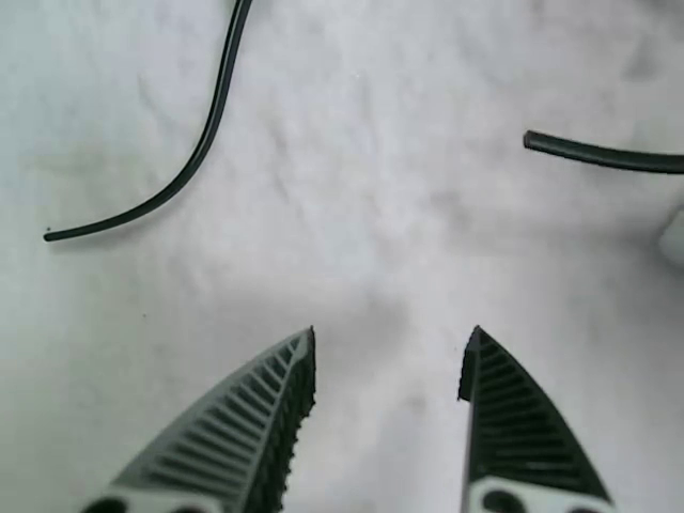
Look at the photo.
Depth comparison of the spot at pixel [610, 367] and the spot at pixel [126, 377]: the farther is the spot at pixel [126, 377].
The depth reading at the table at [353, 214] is 139 millimeters.
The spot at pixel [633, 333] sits 131 millimeters from the camera.
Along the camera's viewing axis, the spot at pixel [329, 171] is 139 millimeters out.
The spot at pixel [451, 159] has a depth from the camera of 133 millimeters.
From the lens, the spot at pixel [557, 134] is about 129 millimeters away.
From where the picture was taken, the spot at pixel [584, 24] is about 126 millimeters away.
